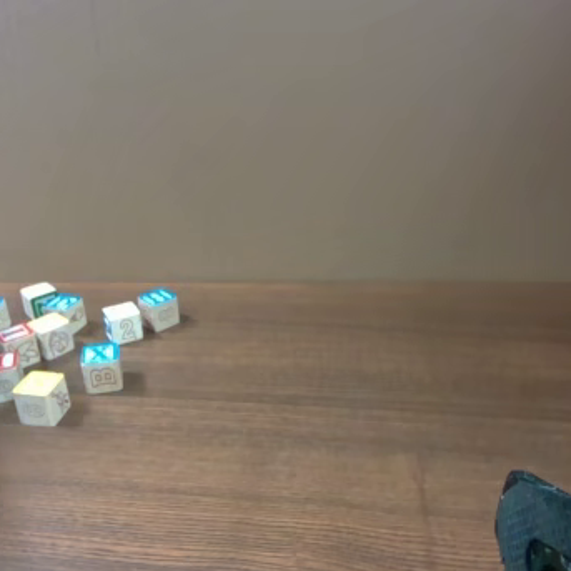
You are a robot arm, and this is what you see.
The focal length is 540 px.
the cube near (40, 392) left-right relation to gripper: left
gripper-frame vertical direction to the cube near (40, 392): down
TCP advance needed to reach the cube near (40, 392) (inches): 10.3
